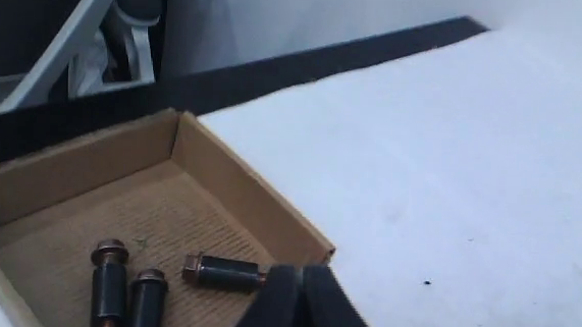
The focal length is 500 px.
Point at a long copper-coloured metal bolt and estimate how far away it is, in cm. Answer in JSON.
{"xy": [109, 257], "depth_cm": 28.4}
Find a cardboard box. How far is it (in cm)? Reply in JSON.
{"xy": [153, 182], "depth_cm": 35.5}
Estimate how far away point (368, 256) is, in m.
0.355
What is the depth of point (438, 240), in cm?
38.4
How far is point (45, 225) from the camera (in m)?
0.308
